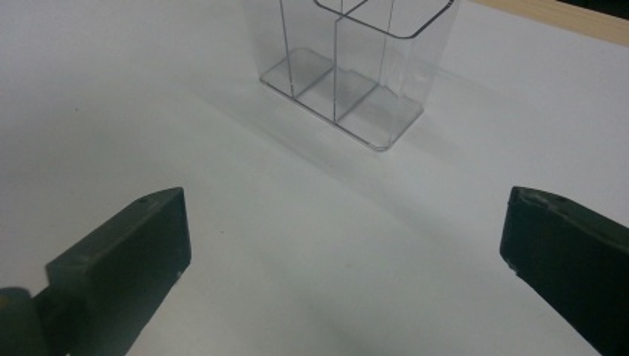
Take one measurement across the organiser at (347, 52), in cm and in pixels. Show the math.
Real size ≈ 13.1 cm
Edge pixels: (260, 75), (433, 75)
Apparent size = 433 − 260 = 173 px
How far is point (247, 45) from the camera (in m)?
0.297
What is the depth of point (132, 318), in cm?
6.6
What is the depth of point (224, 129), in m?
0.238
